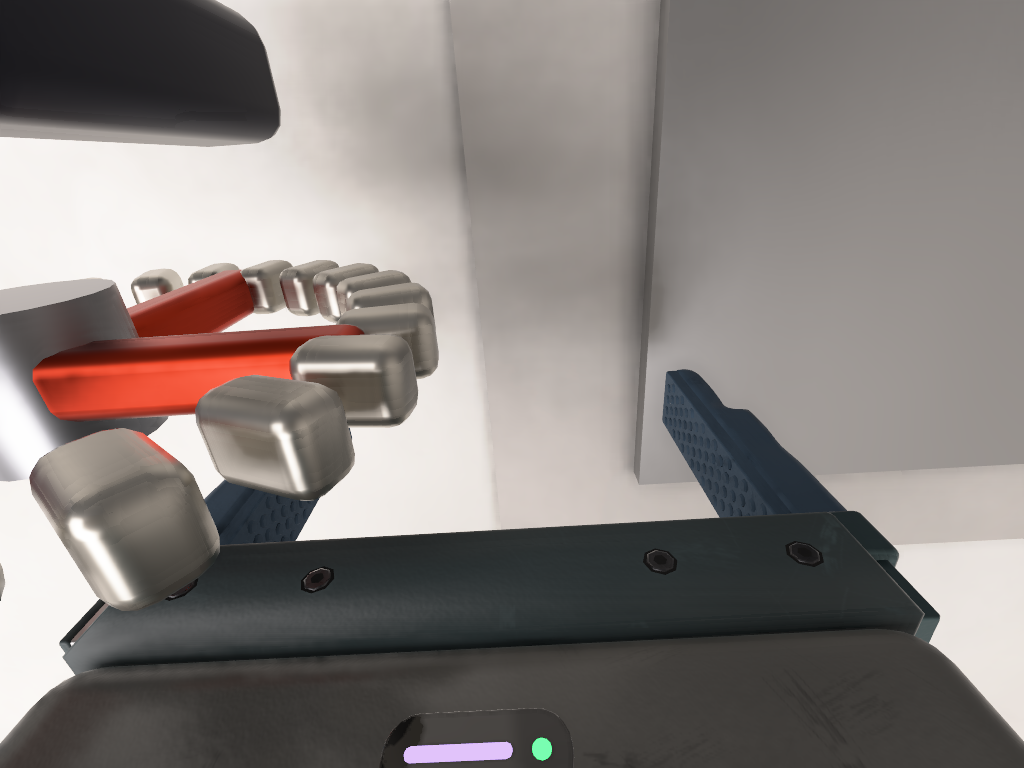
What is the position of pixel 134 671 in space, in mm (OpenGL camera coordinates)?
(-47, -36, -58)

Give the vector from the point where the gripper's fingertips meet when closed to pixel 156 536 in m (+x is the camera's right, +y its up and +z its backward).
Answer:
(-0.025, -0.004, 0.127)

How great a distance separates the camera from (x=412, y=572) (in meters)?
0.069

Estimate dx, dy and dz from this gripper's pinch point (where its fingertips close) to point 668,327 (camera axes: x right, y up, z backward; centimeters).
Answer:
(6.7, 3.1, -2.9)

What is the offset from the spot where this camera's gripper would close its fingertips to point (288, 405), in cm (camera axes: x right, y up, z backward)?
(-1.9, 0.6, 11.8)

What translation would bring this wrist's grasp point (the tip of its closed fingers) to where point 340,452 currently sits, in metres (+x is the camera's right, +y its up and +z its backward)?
(-0.016, 0.000, 0.113)

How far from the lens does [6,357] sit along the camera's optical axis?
63 mm

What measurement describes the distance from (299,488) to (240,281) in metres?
0.088

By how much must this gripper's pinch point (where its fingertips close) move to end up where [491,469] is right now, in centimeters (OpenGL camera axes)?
(-0.8, -3.7, -7.8)

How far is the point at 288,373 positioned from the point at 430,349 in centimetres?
2.1

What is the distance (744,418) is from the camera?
0.412ft

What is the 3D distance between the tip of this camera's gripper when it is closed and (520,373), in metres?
0.051

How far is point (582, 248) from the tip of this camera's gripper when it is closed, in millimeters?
75

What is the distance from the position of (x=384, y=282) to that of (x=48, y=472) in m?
0.067

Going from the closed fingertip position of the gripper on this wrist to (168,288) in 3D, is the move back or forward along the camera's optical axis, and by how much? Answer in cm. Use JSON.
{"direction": "back", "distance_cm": 4.6}

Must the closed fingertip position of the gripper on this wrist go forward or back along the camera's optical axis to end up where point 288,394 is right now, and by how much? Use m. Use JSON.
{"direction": "back", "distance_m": 0.116}

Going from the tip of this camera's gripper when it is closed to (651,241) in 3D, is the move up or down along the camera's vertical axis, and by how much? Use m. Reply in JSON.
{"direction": "up", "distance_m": 0.063}

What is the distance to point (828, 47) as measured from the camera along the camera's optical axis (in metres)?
0.151

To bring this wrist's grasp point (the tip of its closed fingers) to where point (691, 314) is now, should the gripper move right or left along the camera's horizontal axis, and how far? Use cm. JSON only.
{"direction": "right", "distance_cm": 7.6}

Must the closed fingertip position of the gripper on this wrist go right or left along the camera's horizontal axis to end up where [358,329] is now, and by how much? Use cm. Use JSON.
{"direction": "left", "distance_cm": 2.0}
